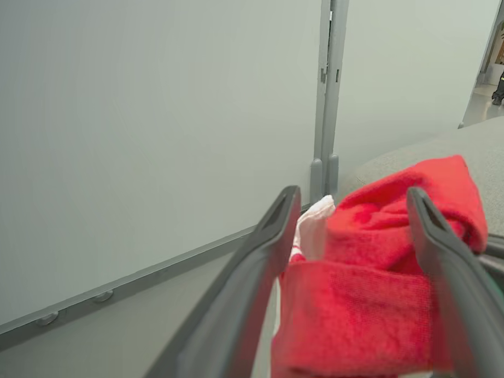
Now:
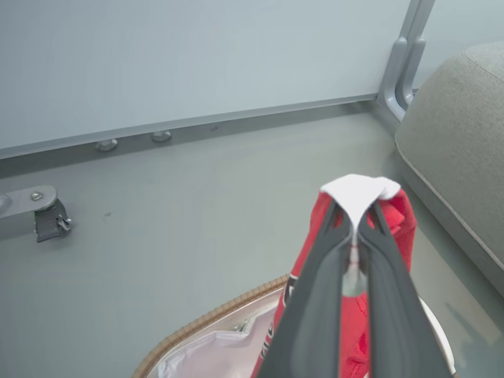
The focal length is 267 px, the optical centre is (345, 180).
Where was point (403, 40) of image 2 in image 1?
[318, 161]
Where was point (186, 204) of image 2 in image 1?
[131, 364]
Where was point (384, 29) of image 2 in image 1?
[298, 158]
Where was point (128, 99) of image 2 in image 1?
[69, 273]
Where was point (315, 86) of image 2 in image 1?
[248, 215]
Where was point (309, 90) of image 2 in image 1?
[243, 220]
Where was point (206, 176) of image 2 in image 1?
[151, 328]
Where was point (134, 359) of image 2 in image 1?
out of view
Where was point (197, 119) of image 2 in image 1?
[138, 273]
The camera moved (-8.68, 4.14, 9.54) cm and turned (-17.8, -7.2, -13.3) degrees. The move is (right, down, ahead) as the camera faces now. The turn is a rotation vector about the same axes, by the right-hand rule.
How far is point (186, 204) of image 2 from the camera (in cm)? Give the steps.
In image 1: (131, 364)
Lens distortion: too large to triangulate
Depth ≈ 49.2 cm
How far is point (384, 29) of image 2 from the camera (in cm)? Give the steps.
In image 1: (298, 158)
Lens distortion: small
Without the rotation = (298, 158) rotated by (17.8, 7.2, 13.3) degrees = (346, 64)
Disparity in x = 346 - 384 = -38 px
Pixels from centre = 346 - 345 = 1 px
Depth = (focal length * move right - pixels from centre * move ahead) / disparity = (267 * (-8.68) - 1 * 9.54) / (-38) = (-2317.56 - 9.54) / (-38) = -2327.1 / (-38) = 61.2 cm
